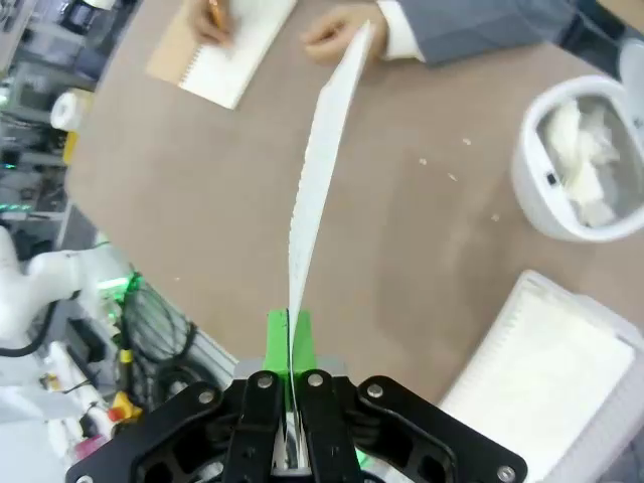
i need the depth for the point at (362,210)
about 44.8 centimeters
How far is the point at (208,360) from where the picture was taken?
about 73.3 centimeters
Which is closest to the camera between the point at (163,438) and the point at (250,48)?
the point at (163,438)
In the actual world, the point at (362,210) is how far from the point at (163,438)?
about 39.2 centimeters
